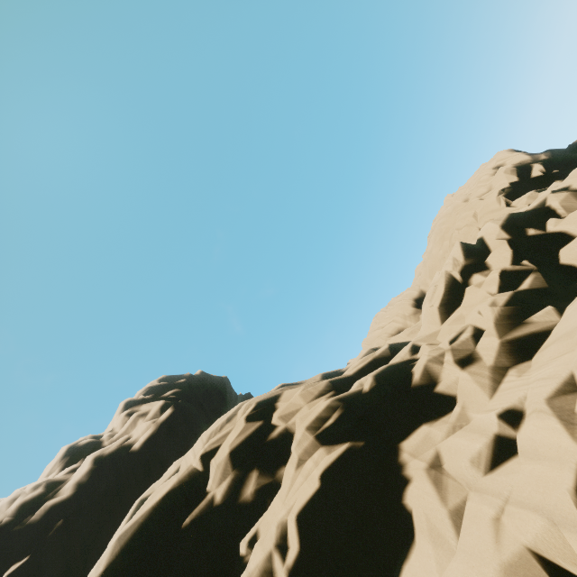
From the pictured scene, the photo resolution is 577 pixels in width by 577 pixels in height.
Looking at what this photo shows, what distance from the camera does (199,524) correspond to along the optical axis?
34.5ft

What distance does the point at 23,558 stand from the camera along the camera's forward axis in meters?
20.2

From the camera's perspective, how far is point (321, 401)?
11648mm

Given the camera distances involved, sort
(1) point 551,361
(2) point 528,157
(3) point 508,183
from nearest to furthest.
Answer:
1. (1) point 551,361
2. (3) point 508,183
3. (2) point 528,157

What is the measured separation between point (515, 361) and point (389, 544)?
666 cm

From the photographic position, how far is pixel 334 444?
9922 mm

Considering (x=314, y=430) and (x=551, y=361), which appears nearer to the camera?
(x=551, y=361)

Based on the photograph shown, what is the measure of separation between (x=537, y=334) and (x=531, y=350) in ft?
1.94

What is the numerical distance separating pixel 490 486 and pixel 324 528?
4.56m

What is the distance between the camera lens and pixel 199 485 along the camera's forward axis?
12.3 m

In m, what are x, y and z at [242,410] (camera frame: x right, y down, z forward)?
(-2.20, 5.91, 13.97)

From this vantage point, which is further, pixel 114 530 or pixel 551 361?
pixel 114 530

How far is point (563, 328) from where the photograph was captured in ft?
28.8

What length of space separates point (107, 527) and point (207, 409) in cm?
1778

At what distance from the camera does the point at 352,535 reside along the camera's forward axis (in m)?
8.02

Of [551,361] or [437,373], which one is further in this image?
[437,373]

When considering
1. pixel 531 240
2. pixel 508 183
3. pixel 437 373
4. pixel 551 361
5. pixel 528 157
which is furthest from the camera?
pixel 528 157

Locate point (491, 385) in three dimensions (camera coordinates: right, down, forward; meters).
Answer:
(6.37, 3.04, 9.04)

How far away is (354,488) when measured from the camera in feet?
29.1

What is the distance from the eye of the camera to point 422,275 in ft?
93.4

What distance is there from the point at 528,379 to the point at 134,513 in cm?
1558

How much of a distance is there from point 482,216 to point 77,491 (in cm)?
3804

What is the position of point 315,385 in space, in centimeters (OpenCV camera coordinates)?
(125, 440, 1309)
